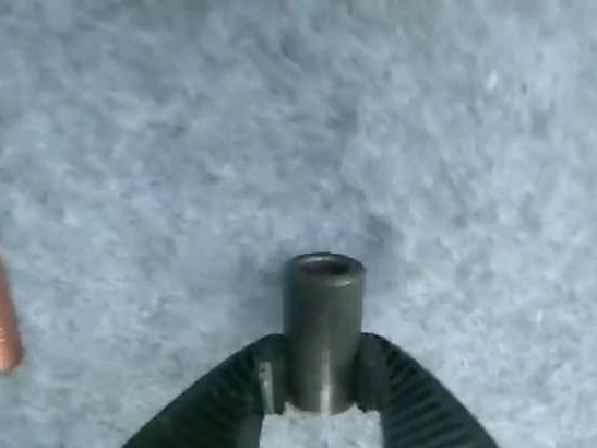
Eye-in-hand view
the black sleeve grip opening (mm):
17
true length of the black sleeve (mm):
36
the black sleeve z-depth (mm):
105
